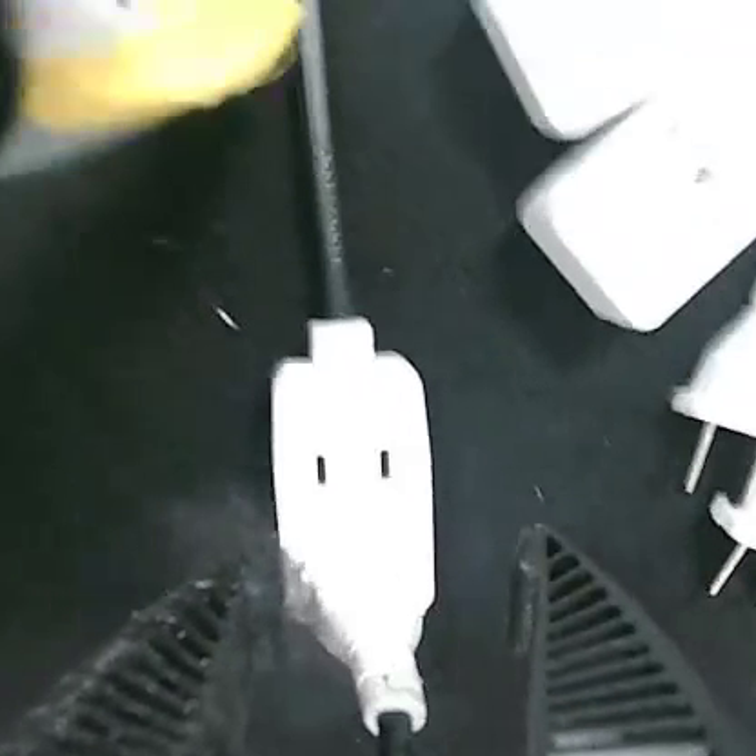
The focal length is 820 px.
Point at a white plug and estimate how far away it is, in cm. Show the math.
Location: (351, 435)
Edge pixels: (278, 527), (433, 522)
Span in pixels = sqrt((433 - 278)**2 + (527 - 522)**2) = 155 px
Real span ~ 2.8 cm
Depth = focal length * real span / span in pixels = 820 * 2.8 / 155 = 14.8 cm
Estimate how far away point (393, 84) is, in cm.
15.1
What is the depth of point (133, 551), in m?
0.171
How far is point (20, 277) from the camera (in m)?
0.153
